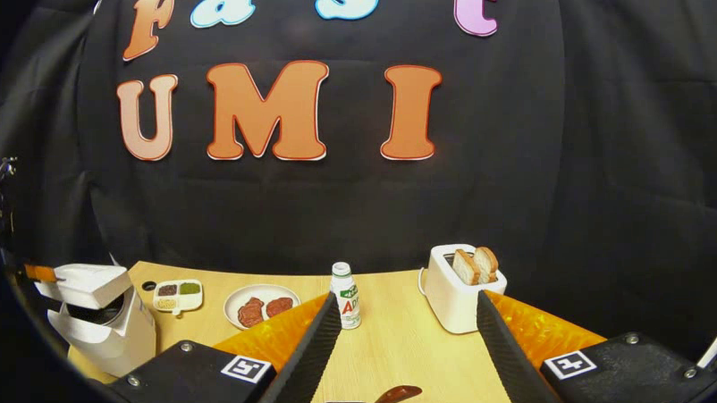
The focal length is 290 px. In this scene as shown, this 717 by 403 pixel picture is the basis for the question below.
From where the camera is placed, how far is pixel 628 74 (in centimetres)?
49.3

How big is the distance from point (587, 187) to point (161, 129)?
140.5 cm

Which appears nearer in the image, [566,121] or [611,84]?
[611,84]

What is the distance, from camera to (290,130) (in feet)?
2.54

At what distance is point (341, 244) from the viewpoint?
0.90 metres

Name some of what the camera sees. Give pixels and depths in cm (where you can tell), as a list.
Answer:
- toaster [459, 289]: 50.8 cm
- meat plate [260, 306]: 68.4 cm
- small divided dish [178, 296]: 68.2 cm
- bottle [345, 296]: 58.0 cm
- rice cooker [98, 321]

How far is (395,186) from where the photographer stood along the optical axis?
0.84 metres

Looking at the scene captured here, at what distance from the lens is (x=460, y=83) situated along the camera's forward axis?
2.458 ft

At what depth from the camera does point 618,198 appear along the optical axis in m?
0.60

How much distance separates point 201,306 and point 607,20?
163.9cm

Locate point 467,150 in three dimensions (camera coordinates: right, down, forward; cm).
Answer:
(32.7, -17.2, 81.5)

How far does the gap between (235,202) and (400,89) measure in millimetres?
625

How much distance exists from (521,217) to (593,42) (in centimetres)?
78.2

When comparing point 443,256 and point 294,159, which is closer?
point 443,256

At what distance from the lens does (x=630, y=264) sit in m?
0.54

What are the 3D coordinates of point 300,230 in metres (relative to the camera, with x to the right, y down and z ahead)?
(-0.179, 0.102, 0.876)

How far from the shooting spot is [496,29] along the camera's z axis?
0.70 metres
